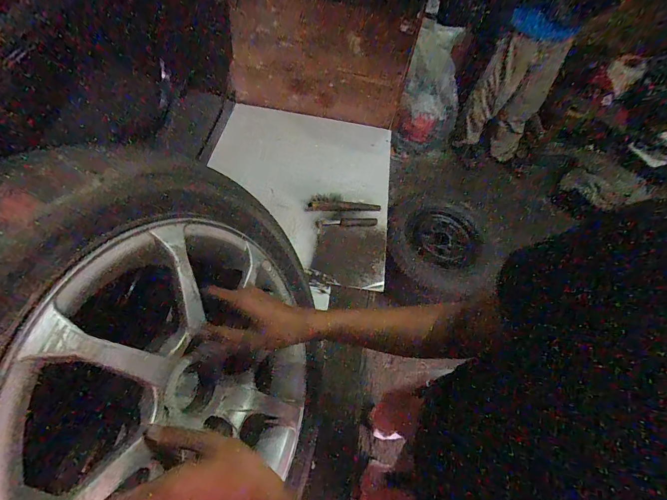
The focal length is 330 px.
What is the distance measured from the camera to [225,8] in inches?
10.96

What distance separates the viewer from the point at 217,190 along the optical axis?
440 mm

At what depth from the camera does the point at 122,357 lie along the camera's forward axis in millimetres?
297

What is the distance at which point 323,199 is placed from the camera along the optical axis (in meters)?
0.911

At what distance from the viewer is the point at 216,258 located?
1.432 ft

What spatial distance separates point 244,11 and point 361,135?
2.693 feet

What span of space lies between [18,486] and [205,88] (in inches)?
14.54

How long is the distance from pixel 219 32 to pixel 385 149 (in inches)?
34.15

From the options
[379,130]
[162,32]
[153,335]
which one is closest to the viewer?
[162,32]

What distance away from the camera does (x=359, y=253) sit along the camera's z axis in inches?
34.97

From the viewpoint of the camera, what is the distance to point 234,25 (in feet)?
0.969

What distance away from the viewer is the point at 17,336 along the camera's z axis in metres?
0.243

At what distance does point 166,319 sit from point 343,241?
581 millimetres

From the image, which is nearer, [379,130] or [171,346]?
[171,346]

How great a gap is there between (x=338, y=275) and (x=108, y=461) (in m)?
0.611

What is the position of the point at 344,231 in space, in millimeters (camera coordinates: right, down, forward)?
(29, -51, 904)

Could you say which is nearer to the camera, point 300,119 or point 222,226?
point 222,226

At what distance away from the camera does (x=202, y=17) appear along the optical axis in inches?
11.40

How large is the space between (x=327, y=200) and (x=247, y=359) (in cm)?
54.5

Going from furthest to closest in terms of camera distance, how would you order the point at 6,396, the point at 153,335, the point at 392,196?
the point at 392,196
the point at 153,335
the point at 6,396

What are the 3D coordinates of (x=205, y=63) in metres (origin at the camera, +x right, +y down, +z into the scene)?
(-0.126, -0.185, 0.327)

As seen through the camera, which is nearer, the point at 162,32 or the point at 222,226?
the point at 162,32

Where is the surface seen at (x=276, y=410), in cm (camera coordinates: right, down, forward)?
(-7.8, 22.0, 45.2)
